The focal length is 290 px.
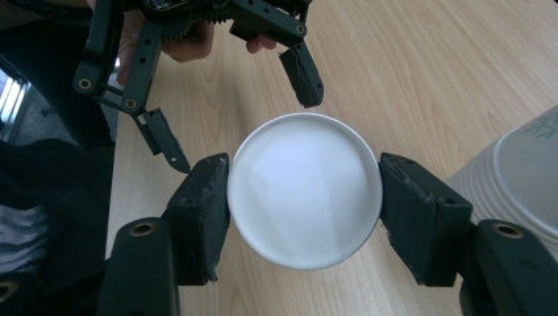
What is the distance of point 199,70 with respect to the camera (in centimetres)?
33.4

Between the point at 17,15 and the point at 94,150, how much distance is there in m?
0.18

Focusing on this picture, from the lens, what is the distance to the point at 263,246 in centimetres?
8.6

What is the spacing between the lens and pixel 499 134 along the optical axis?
11.36 inches

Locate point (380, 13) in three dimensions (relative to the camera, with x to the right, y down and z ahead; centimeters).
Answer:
(14.1, -19.8, 39.2)

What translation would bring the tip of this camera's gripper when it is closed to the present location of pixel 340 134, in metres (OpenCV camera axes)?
(0.011, -0.014, -0.020)

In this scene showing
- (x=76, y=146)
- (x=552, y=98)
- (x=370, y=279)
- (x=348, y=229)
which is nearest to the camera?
(x=348, y=229)

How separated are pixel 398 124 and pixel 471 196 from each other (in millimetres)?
132

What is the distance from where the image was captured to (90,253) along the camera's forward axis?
0.28m

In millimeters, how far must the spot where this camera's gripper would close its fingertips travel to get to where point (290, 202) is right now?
25

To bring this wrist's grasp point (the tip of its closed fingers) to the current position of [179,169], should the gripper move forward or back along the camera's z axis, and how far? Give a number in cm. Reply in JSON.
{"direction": "forward", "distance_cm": 5.1}

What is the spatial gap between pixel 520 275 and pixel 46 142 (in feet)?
1.50

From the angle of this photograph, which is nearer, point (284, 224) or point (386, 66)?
point (284, 224)

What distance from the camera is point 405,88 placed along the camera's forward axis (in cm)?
32.0

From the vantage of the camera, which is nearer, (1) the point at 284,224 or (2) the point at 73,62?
(1) the point at 284,224

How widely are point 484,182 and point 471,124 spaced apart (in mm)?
161

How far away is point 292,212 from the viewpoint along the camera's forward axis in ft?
0.29

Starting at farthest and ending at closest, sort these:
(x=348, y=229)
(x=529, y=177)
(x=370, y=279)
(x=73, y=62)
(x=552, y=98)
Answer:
(x=73, y=62) → (x=552, y=98) → (x=370, y=279) → (x=529, y=177) → (x=348, y=229)

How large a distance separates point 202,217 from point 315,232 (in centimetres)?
3.6

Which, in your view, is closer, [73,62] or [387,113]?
[387,113]

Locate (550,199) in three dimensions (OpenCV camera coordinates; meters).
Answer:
(0.128, 0.020, 0.133)

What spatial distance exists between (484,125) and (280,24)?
0.818 ft

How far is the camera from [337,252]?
0.282 ft

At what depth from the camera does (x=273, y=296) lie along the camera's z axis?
8.36 inches

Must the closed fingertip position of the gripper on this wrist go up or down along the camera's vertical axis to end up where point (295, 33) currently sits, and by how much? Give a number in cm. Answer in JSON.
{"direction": "up", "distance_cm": 8.4}

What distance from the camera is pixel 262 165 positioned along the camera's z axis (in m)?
0.09

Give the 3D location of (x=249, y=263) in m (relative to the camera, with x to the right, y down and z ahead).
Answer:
(-0.023, 0.083, 0.224)
